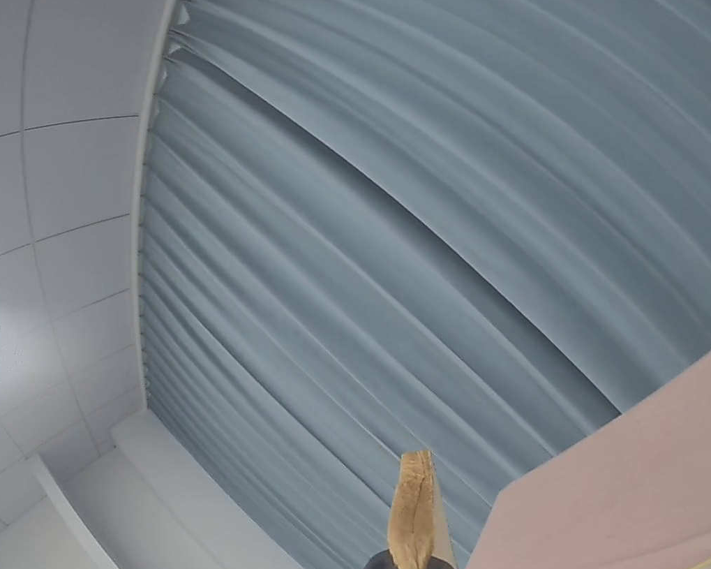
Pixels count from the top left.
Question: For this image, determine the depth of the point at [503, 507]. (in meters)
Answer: 0.48 m

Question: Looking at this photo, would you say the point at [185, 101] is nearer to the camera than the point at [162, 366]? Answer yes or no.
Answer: Yes

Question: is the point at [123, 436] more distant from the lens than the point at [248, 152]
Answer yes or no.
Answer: Yes

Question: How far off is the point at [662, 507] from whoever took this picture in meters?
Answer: 0.20 m

